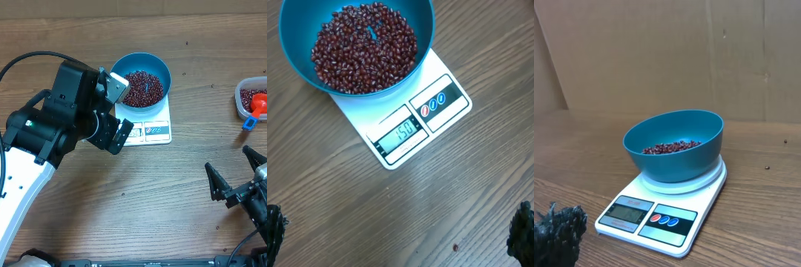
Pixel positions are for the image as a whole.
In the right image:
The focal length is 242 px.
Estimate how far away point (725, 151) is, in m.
0.519
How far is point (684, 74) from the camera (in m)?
0.684
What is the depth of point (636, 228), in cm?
33.1
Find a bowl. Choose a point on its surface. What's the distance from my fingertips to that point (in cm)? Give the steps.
Where the fingertips would meet: pixel (703, 220), depth ≈ 9.5 cm
Bowl: pixel (679, 164), depth ≈ 34.0 cm
Ahead = object depth − fingertip depth = 34.0 − 9.5 = 24.5 cm
Right of the fingertips ≈ -3.3 cm
Down from the fingertips ≈ 1.0 cm
Total distance = √(ahead² + right² + down²) = √(24.5² + (-3.3)² + 1.0²) = 24.7 cm
